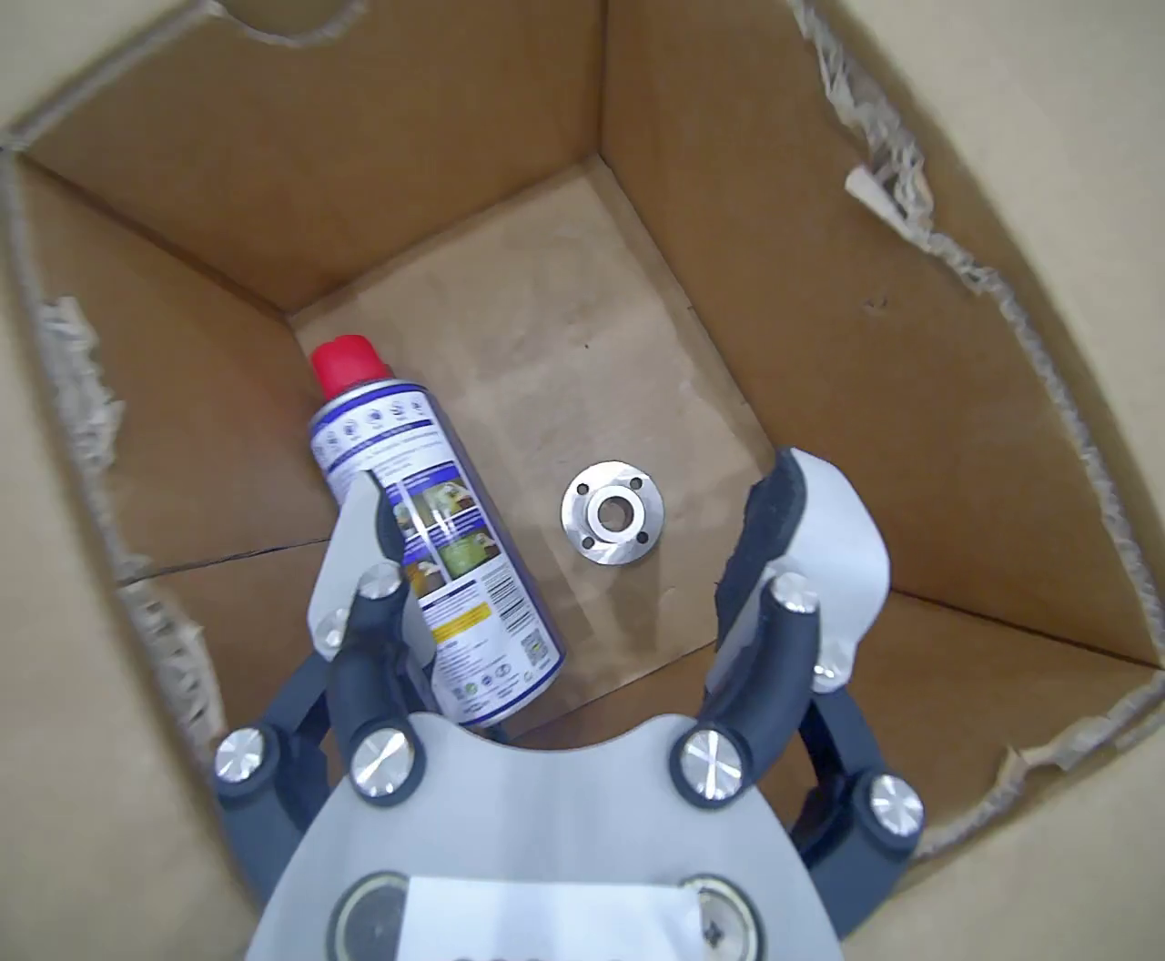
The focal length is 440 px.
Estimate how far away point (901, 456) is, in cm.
14.9
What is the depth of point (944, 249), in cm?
10.0
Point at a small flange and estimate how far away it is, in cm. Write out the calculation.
Pixel: (612, 510)
Endpoints: (612, 460), (612, 566)
Size in pixels = 566 - 460 = 106 px
Actual size ≈ 5.8 cm
Depth = focal length × actual size / size in pixels = 440 × 5.8 / 106 = 24.1 cm
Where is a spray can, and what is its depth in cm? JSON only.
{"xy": [380, 429], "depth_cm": 19.0}
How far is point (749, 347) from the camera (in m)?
0.216
